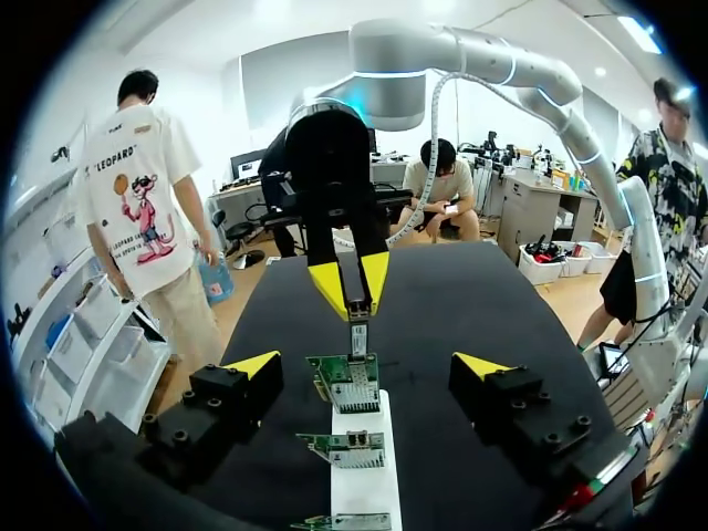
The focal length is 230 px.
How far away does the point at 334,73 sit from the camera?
6.814 feet

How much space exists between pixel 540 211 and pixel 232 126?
11.963 ft

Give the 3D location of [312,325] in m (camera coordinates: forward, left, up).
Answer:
(0.439, 0.102, -0.108)

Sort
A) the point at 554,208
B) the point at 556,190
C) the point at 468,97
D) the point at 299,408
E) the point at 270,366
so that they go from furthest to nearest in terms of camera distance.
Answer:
the point at 468,97, the point at 554,208, the point at 556,190, the point at 299,408, the point at 270,366

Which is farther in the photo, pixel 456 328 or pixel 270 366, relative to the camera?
pixel 456 328

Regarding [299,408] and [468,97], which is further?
[468,97]

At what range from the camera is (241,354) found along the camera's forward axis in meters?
0.38

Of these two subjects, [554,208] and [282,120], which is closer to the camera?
[554,208]

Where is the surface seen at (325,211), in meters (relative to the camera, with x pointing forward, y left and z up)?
(0.196, 0.034, 0.051)

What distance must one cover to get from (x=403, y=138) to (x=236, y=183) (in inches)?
82.52

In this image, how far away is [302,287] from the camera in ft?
1.79

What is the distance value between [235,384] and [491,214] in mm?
2959

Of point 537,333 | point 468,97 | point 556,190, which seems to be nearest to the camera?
point 537,333

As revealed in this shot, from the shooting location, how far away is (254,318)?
1.520 feet

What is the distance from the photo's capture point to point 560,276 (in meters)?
1.52

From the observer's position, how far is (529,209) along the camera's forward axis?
1.46 metres

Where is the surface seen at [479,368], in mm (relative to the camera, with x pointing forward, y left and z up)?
(84, -49, -42)

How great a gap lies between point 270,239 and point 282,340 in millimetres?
2596

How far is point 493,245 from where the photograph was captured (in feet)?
2.07

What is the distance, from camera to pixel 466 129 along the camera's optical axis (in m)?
2.31

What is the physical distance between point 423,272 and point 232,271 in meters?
2.20

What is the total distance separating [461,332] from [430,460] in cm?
23.6

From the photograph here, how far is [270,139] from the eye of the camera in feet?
8.28
